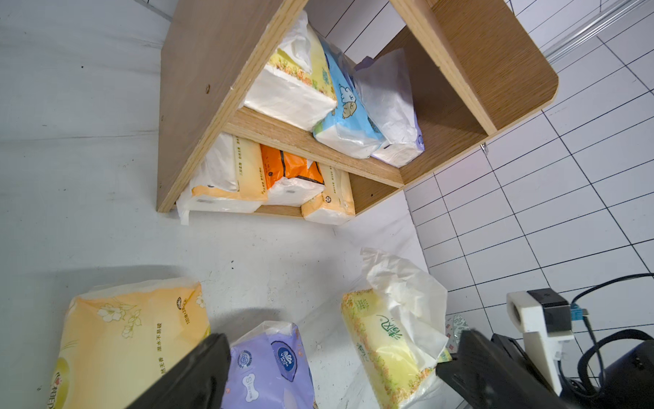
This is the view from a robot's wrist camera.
Measured from the camera, the table at pixel (50, 134) is 0.260 m away.
Measured from the camera, pixel (349, 128) is 0.277 m away.
Pixel (405, 243) has a depth from the camera of 0.719 m.
The scene depth at pixel (379, 106) is 0.318 m.
The picture puts pixel (279, 95) at a depth of 0.223 m.
Pixel (623, 122) appears at a camera distance of 0.546 m.
The camera is separated from pixel (117, 24) by 0.360 m.
